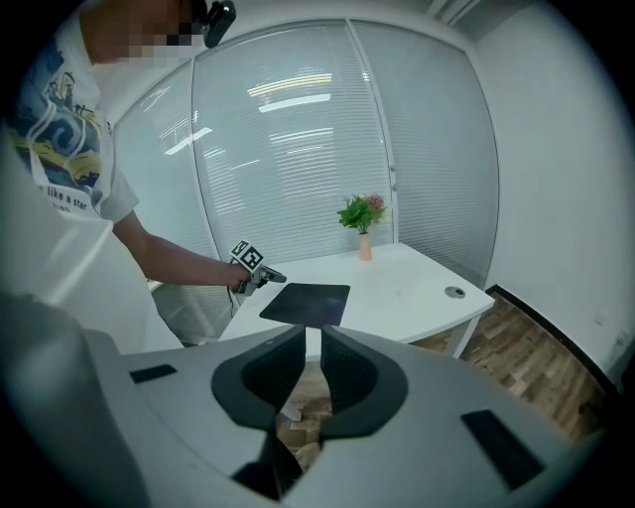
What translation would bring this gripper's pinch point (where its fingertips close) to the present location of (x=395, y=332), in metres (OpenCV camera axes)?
(0.190, 0.137, 0.201)

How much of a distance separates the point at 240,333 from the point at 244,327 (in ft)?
0.084

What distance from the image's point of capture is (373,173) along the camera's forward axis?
742 mm

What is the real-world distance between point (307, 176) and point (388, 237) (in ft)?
1.926

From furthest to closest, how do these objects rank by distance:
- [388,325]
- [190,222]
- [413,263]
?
[190,222] → [413,263] → [388,325]

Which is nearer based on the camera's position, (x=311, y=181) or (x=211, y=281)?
(x=211, y=281)

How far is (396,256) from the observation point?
0.685 metres

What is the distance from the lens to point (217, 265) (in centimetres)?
39.2

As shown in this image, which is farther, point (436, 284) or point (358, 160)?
point (358, 160)

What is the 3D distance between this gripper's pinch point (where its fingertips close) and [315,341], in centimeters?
28.3

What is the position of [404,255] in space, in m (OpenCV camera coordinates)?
(0.426, 0.014, 0.680)

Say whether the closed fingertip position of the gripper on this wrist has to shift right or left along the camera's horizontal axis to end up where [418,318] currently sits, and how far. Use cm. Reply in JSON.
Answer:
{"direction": "right", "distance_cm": 26.3}

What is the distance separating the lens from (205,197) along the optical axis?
77.3 cm

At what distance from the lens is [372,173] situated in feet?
2.435

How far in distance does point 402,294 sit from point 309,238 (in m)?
0.575

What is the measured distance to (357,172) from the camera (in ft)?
2.441

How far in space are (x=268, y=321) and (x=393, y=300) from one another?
1.264 feet

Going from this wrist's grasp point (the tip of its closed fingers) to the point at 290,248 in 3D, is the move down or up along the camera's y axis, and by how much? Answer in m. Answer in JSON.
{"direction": "up", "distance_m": 0.077}

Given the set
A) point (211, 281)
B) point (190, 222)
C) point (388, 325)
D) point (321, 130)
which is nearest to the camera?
point (388, 325)

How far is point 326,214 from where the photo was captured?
0.819 metres

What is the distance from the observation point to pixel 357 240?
2.828 feet

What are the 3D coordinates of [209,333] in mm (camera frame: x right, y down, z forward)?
(-1041, 785, 1162)

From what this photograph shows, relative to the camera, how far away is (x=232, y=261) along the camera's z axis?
0.432m

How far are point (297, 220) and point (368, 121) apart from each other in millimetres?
696

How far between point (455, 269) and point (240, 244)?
4.624 ft

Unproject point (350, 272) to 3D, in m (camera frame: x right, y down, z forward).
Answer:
(0.140, 0.084, 0.627)

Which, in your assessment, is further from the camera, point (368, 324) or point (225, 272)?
point (225, 272)
